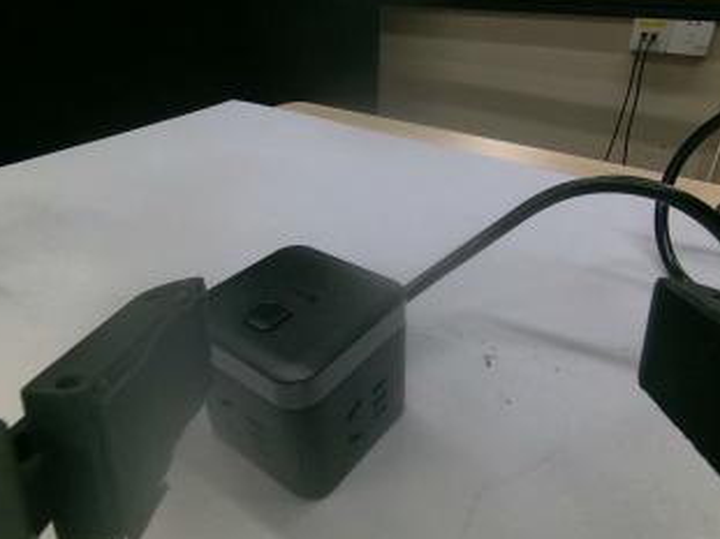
[request] Where in the image can you see the cube? Don't guess: give 'None' if it isn't shown.
[reply] (306, 338)
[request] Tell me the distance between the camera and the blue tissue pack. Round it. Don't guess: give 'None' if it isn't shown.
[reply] None
